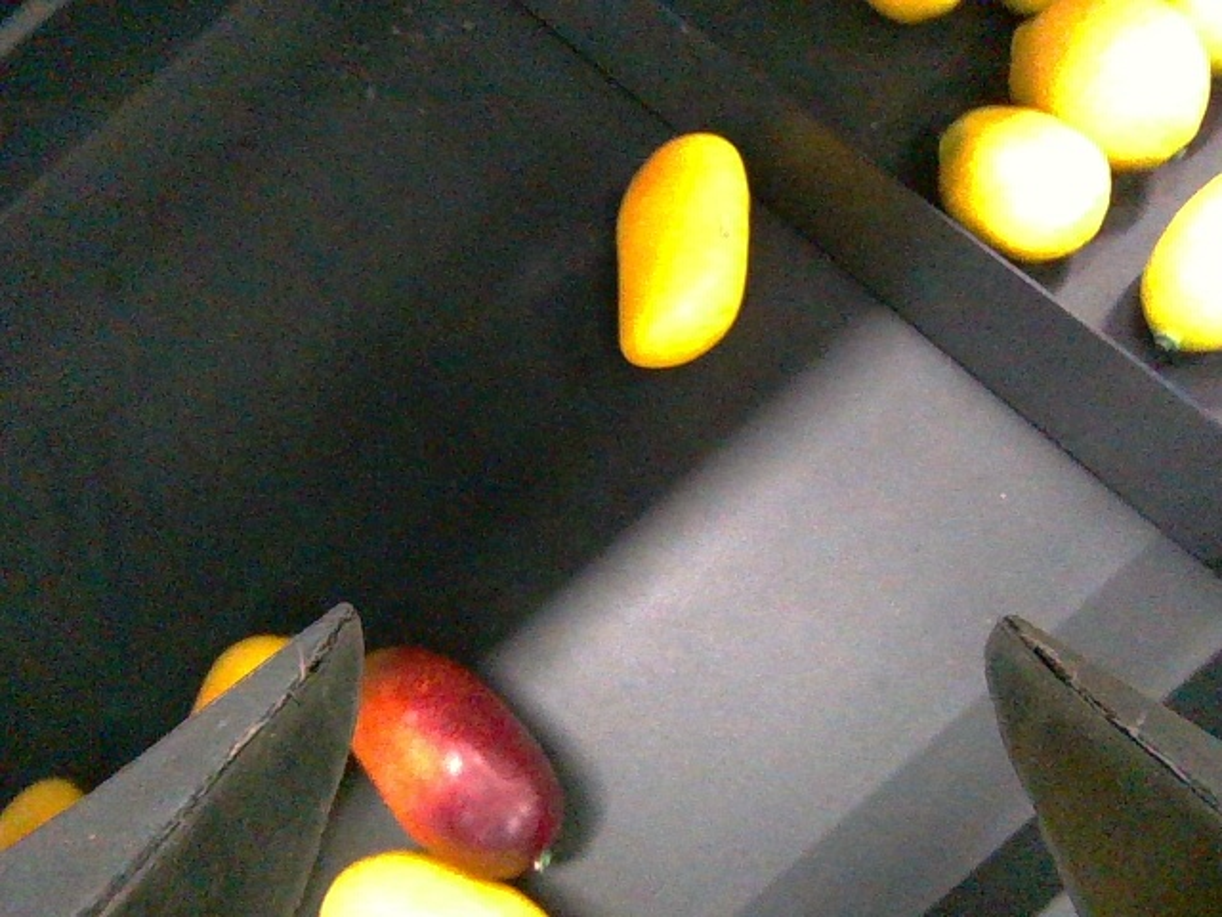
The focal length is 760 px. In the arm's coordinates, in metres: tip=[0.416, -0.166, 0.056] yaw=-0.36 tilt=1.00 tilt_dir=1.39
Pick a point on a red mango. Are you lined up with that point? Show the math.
Red mango: at (455, 759)
Where the gripper would land if it went straight down: (787, 774)
Offset right in the picture ≈ -0.123 m
Offset up in the picture ≈ 0.002 m
Picture right, in the arm's axes = (cos(yaw), sin(yaw)) = (cos(-0.36), sin(-0.36)) = (0.936, -0.352)
Picture up, in the arm's axes = (-sin(yaw), cos(yaw)) = (0.352, 0.936)
Move = offset right * picture right + offset up * picture up = -0.123 * (0.936, -0.352) + 0.002 * (0.352, 0.936) = (-0.114, 0.045) m
New position = tip + move = (0.416, -0.166) + (-0.114, 0.045) = (0.302, -0.121) m
Length of the move = sqrt((-0.114)^2 + 0.045^2) = 0.123 m
Lined up (within 0.02 m)? 0.123 >= 0.02, so no
